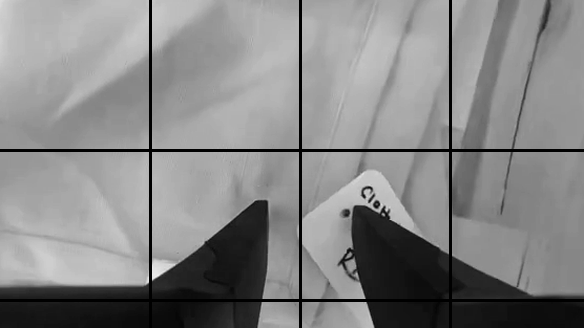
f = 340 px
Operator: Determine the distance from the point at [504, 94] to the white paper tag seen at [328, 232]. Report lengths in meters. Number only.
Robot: 0.084
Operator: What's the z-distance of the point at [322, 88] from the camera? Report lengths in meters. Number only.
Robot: 0.126
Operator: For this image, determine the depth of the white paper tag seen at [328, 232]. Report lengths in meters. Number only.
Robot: 0.124
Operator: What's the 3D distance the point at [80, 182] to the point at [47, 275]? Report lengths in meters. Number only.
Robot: 0.036
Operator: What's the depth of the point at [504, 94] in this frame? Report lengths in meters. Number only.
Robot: 0.128
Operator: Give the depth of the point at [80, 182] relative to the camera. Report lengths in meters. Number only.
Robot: 0.123
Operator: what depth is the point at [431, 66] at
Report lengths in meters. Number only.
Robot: 0.129
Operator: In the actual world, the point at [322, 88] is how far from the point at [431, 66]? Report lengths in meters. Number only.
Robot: 0.042
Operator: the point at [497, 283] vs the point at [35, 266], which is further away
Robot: point at [35, 266]
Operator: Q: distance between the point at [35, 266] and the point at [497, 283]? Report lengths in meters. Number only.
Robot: 0.146
